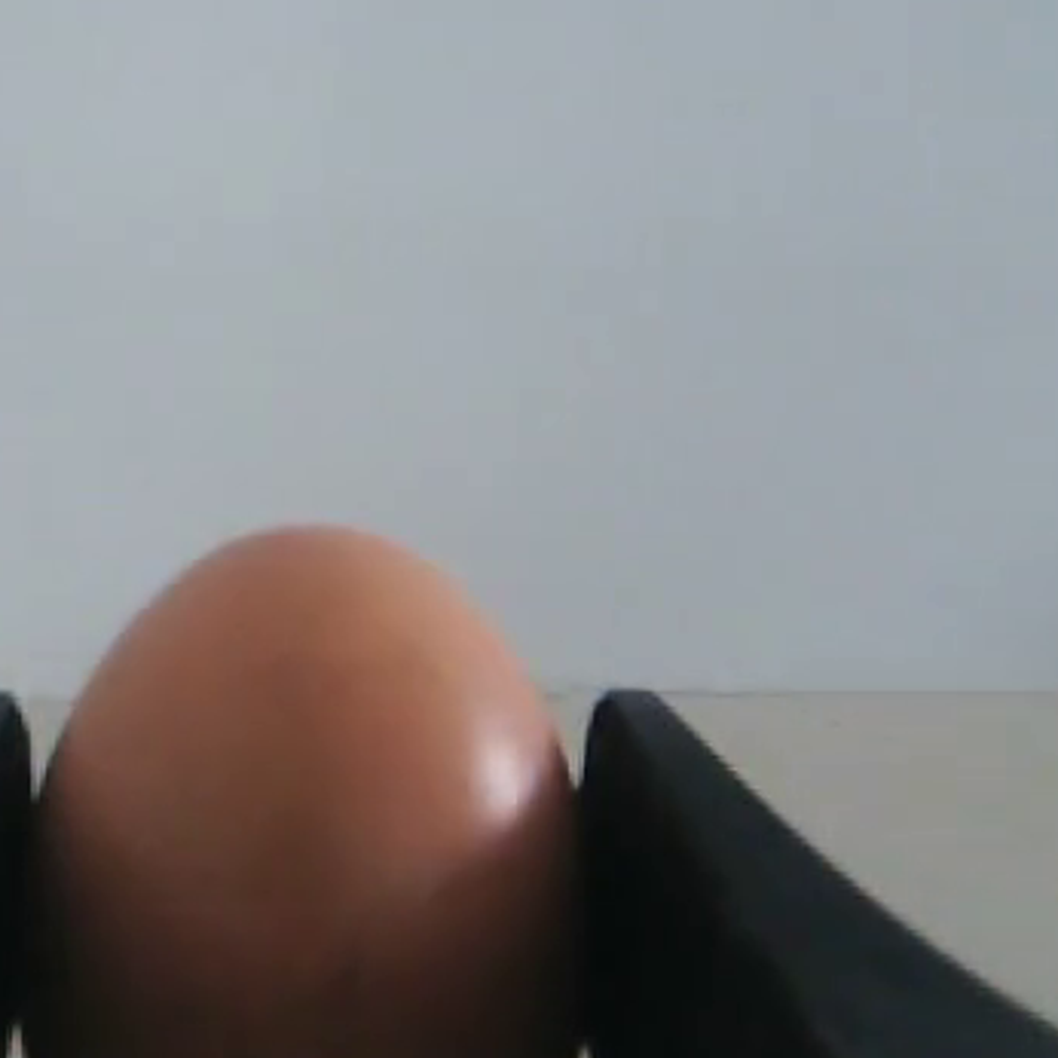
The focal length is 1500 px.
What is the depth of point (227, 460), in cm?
51.4
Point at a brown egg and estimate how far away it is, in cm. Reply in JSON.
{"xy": [304, 973], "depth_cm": 9.0}
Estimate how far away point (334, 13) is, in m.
0.45
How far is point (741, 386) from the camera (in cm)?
52.5
